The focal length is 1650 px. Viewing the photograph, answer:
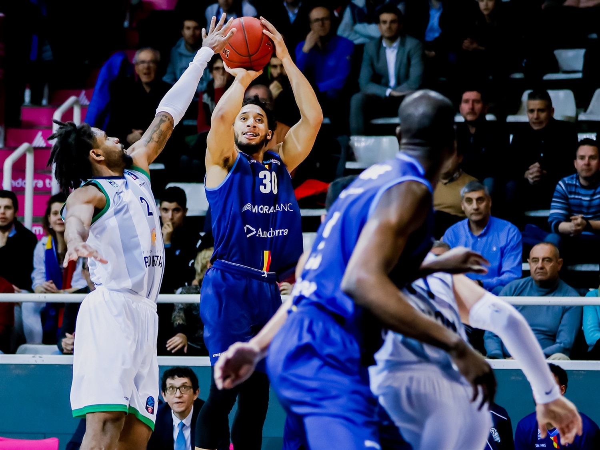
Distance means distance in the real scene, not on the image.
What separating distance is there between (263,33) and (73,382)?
9.70ft

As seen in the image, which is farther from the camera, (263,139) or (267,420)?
(267,420)

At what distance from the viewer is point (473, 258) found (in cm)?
524

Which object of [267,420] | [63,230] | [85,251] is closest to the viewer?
[85,251]

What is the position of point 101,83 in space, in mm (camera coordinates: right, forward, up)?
(-2131, 17641, 1512)

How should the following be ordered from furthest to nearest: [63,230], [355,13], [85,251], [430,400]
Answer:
[355,13], [63,230], [85,251], [430,400]

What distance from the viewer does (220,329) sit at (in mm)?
9328

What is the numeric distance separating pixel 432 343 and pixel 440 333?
35 millimetres

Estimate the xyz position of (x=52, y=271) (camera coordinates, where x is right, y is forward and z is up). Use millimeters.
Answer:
(-2186, 14531, -406)

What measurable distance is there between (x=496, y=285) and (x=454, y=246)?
0.81 meters

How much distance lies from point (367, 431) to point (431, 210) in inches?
26.0

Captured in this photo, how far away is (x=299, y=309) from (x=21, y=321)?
9303mm

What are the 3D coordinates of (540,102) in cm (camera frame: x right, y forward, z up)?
(231, 1579, 117)

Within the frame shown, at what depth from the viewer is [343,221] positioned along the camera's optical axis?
16.1 ft

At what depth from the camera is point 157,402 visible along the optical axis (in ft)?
29.2

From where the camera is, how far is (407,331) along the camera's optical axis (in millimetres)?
4453

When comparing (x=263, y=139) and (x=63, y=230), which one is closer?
(x=263, y=139)

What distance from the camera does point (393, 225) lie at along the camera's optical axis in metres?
4.47

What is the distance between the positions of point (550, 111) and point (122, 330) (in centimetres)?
817

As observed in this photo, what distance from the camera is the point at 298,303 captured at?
507 centimetres

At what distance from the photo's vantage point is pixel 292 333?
16.0 feet

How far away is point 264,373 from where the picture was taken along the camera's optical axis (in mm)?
9164
